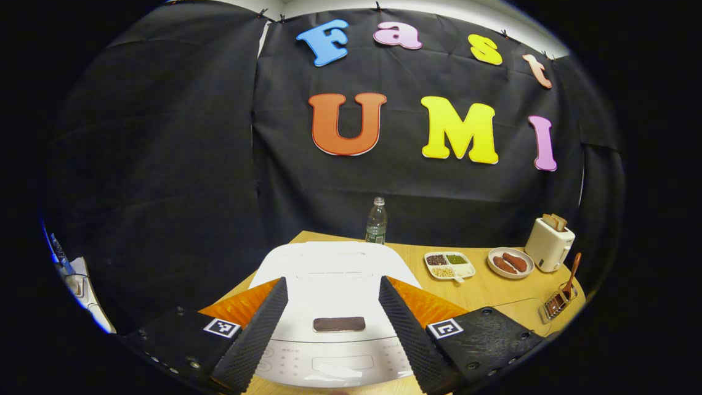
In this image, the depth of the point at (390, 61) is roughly 651 millimetres.
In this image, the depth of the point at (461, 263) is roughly 543 millimetres.
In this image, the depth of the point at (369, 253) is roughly 323 millimetres.
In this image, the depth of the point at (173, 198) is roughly 477 millimetres.
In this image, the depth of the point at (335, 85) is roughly 712 millimetres.
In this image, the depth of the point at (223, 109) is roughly 583 millimetres.
